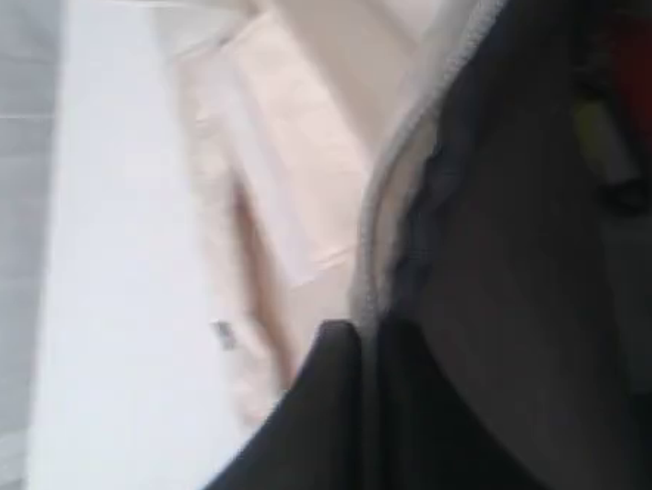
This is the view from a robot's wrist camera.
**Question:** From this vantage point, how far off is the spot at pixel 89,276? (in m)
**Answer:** About 0.575 meters.

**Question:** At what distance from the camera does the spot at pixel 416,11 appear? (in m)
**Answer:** It's about 0.289 meters away.

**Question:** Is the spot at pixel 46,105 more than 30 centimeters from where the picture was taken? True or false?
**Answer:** True.

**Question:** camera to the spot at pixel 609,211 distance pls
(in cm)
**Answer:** About 24.2 centimeters from the camera.

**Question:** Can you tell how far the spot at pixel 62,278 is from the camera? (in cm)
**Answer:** It's about 60.0 centimeters away.

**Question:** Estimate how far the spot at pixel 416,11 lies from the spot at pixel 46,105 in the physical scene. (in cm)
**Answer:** Approximately 45.5 centimeters.

